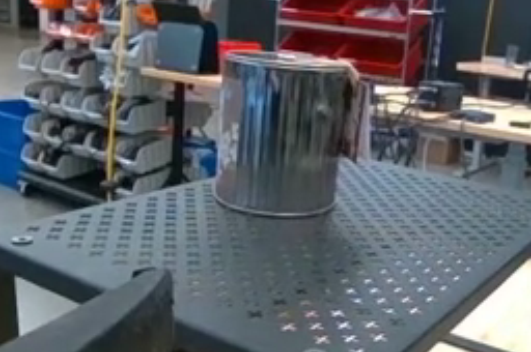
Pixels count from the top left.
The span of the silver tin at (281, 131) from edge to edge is 7 cm.
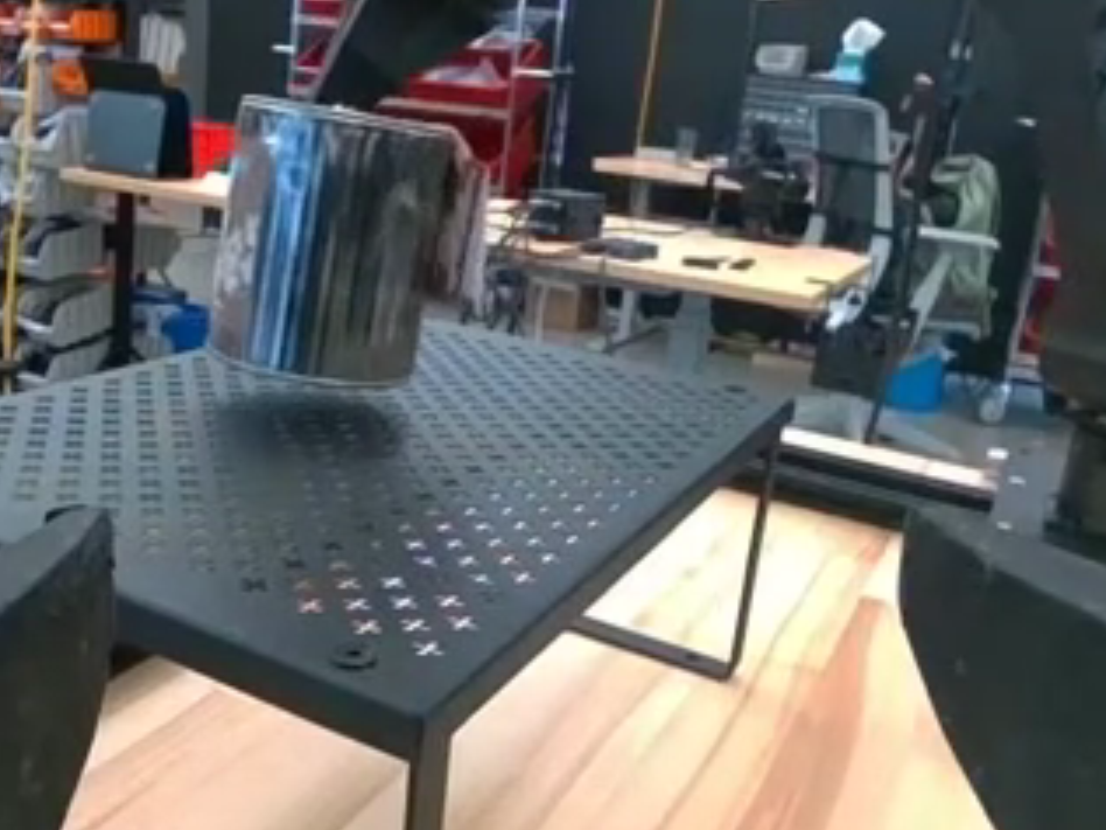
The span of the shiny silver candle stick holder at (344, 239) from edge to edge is 9 cm.
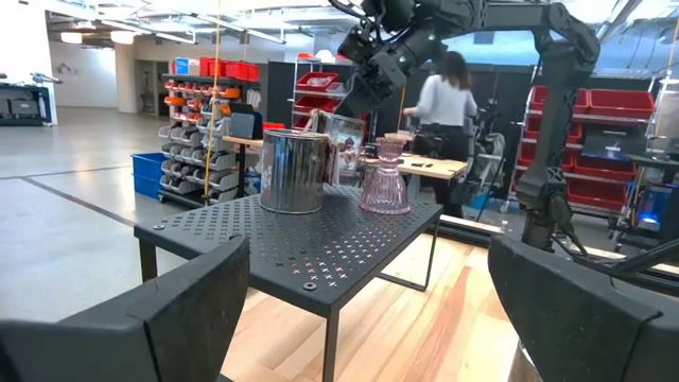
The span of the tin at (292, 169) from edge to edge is 7 cm.
